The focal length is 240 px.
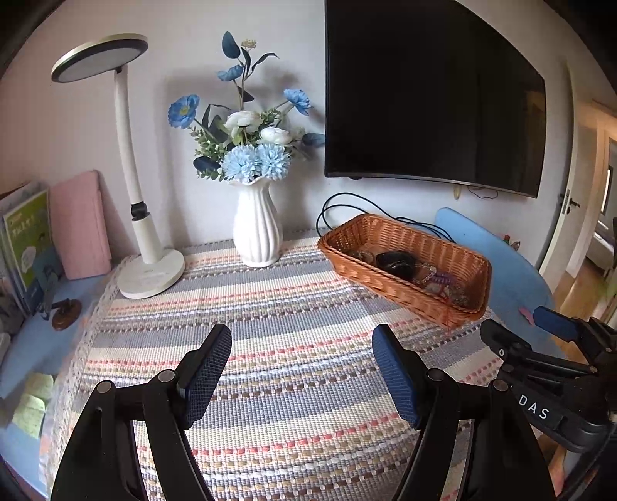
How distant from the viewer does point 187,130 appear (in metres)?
0.395

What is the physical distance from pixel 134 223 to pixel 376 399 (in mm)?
503

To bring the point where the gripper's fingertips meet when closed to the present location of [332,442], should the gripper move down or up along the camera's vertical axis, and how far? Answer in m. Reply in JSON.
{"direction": "down", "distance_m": 0.148}

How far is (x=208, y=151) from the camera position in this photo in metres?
0.365

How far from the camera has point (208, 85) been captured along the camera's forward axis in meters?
0.350

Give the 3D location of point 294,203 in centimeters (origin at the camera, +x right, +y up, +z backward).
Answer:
(-2.2, 14.0, -54.5)

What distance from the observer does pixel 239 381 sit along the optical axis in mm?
254

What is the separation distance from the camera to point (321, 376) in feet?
0.861

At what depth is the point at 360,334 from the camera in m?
0.315

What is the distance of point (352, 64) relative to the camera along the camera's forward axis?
0.309 m

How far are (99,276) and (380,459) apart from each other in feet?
2.123

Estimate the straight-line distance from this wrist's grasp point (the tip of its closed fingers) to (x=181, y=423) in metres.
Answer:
0.086

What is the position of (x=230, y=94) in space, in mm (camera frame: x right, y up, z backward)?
(-143, 334, -369)

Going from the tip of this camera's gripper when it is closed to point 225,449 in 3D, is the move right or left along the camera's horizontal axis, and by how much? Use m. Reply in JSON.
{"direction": "left", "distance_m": 0.079}

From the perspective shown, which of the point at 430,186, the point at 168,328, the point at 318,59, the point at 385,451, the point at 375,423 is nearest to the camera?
the point at 385,451

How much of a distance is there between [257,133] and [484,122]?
1.896 feet

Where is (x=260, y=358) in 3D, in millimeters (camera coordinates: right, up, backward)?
(-55, -122, -283)

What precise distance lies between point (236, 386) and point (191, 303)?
17.7cm

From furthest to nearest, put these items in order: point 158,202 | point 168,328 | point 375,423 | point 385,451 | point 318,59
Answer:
point 158,202 > point 318,59 > point 168,328 > point 375,423 > point 385,451

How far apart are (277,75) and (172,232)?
1.408 ft

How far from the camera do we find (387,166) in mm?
432

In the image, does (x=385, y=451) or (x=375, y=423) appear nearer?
(x=385, y=451)

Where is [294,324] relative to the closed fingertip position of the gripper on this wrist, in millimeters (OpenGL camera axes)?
(-13, -53, -205)

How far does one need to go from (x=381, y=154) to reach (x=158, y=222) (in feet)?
1.695

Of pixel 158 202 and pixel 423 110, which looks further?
pixel 158 202

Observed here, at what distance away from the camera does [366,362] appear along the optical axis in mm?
277

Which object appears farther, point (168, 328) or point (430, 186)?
point (430, 186)
